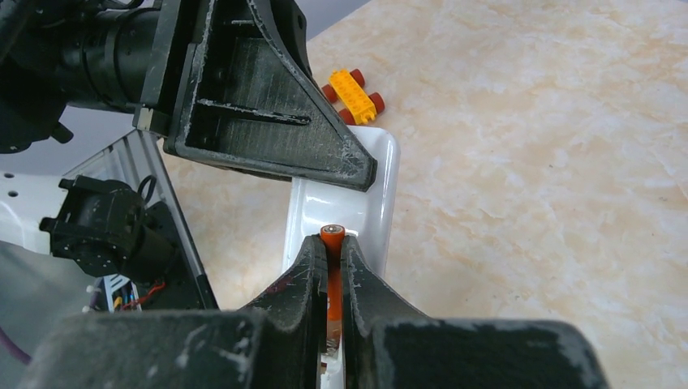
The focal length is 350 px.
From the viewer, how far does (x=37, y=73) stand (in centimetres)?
19.4

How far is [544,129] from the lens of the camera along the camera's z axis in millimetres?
410

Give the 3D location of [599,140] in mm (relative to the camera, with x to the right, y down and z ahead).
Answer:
(282, -62, 384)

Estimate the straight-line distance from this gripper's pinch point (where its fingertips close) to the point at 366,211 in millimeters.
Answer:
20

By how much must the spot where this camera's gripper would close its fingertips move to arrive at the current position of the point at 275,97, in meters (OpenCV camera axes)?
(-0.026, -0.064, 0.003)

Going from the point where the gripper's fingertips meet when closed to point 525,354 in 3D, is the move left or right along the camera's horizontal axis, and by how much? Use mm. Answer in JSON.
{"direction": "right", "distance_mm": 20}

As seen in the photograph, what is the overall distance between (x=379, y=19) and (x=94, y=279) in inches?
23.68

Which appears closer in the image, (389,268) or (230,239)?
(389,268)

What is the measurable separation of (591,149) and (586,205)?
7.2 centimetres

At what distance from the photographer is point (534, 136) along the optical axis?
409 mm

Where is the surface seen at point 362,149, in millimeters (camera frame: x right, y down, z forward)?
(7, -19, 143)

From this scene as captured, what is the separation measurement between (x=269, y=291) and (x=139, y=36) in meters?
0.15

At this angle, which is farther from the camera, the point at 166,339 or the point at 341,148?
the point at 341,148

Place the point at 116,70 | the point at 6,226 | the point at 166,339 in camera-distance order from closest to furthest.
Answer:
the point at 166,339 < the point at 116,70 < the point at 6,226

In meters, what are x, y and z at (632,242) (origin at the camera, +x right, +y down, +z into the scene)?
(0.269, 0.043, 0.324)

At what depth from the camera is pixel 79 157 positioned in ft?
2.02

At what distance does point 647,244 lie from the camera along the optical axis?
0.32 meters

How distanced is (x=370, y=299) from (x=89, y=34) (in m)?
0.20

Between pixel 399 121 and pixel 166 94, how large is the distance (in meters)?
0.36

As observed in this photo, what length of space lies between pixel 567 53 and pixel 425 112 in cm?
20.2

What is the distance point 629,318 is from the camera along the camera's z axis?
295mm

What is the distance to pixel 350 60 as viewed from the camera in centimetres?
57.3

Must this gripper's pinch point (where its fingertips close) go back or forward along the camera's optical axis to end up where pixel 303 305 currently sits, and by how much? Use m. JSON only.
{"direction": "back", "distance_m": 0.070}

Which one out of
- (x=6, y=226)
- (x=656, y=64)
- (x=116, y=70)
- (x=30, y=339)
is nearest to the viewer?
(x=116, y=70)

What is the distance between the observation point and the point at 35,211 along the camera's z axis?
32.5cm

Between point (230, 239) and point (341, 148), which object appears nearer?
point (341, 148)

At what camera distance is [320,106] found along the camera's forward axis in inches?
5.78
